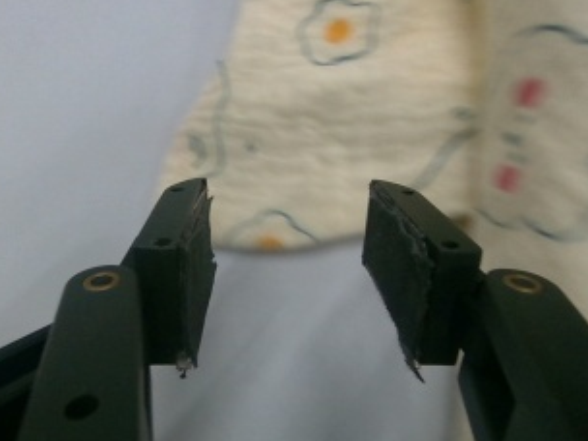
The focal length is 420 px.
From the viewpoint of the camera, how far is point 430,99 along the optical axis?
0.601 feet

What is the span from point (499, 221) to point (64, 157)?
164mm

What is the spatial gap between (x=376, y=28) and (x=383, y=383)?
0.16 m

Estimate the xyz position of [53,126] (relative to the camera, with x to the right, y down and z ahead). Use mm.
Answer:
(-92, -36, 154)

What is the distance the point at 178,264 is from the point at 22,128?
0.391 ft

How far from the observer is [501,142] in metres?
0.18

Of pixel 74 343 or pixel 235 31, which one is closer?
pixel 74 343

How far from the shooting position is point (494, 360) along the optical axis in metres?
0.07

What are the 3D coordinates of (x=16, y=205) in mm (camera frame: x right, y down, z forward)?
(-96, -5, 137)

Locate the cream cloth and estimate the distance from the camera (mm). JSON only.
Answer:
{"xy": [352, 117], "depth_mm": 175}

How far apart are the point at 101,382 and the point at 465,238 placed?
66 millimetres

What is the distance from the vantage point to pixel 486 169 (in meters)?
0.17

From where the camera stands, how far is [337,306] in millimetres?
138

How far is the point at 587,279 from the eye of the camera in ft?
0.51

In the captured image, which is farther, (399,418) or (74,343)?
(399,418)

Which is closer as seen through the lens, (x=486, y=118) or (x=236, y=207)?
(x=236, y=207)

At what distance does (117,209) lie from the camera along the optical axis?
0.14 m

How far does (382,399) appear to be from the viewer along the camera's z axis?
5.00 inches
